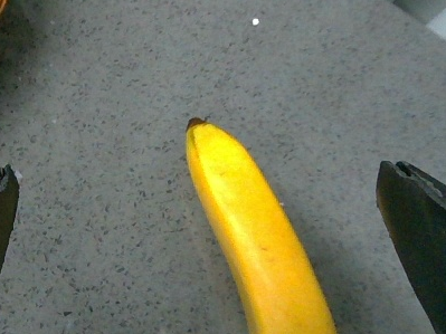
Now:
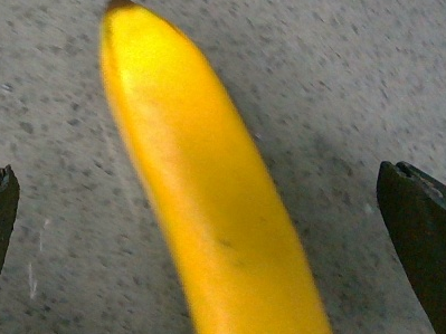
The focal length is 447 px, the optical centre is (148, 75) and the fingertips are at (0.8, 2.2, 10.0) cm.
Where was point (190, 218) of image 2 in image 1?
[241, 237]
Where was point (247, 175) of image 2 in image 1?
[275, 213]
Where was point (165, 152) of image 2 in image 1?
[227, 200]
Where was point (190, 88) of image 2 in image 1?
[240, 166]
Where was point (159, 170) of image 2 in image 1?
[223, 210]
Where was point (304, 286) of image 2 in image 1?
[308, 277]
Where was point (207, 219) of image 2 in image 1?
[252, 236]
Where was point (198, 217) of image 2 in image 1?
[246, 235]
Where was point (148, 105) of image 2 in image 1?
[216, 175]
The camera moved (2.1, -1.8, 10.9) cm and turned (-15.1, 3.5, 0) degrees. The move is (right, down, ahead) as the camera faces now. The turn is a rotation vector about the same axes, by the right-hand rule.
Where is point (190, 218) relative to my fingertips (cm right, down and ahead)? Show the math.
In image 1: (241, 237)
Lens distortion: small
With the camera's turn undone = (241, 237) rotated by (15.1, -3.5, 0) degrees = (208, 112)
Parallax in y = 112 - 218 = -106 px
Pixels from centre = 112 - 75 = 37 px
Depth = (focal length × move down - pixels from centre × move ahead) / parallax = (447 × (-1.8) - 37 × 10.9) / (-106) = (-804.6 - 403.3) / (-106) = -1207.9 / (-106) = 11.4 cm
Right of the camera = (x - centre x) × depth / focal length = (190 - 148) × 11.4 / 447 = 1.1 cm
Down from the camera = (y - centre y) × depth / focal length = (218 - 75) × 11.4 / 447 = 3.6 cm
Offset = (right, down, depth) - fingertips = (1.1, 3.6, 11.4) - (0.8, 2.2, 10.0) = (0.3, 1.4, 1.4) cm
If I closed now, would that point be between the fingertips? no
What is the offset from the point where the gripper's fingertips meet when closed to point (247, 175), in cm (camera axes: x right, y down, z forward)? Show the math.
In image 1: (275, 213)
Lens distortion: small
With the camera's turn undone = (275, 213) rotated by (15.1, -3.5, 0) degrees = (241, 90)
Parallax in y = 90 - 175 = -85 px
Pixels from centre = 90 - 75 = 15 px
Depth = (focal length × move down - pixels from centre × move ahead) / parallax = (447 × (-1.8) - 15 × 10.9) / (-85) = (-804.6 - 163.5) / (-85) = -968.1 / (-85) = 11.4 cm
Right of the camera = (x - centre x) × depth / focal length = (247 - 148) × 11.4 / 447 = 2.5 cm
Down from the camera = (y - centre y) × depth / focal length = (175 - 75) × 11.4 / 447 = 2.6 cm
Offset = (right, down, depth) - fingertips = (2.5, 2.6, 11.4) - (0.8, 2.2, 10.0) = (1.7, 0.4, 1.4) cm
If I closed now, would that point be between the fingertips? maybe
